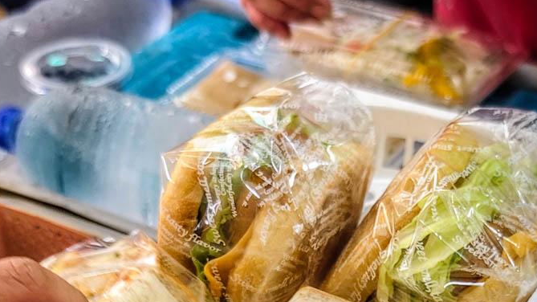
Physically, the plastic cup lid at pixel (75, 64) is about 8.6 cm in length.
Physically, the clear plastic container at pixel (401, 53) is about 19.2 cm in length.
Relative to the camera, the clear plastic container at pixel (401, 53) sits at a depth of 85.6 cm.
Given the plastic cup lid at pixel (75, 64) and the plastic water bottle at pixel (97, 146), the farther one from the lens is the plastic cup lid.
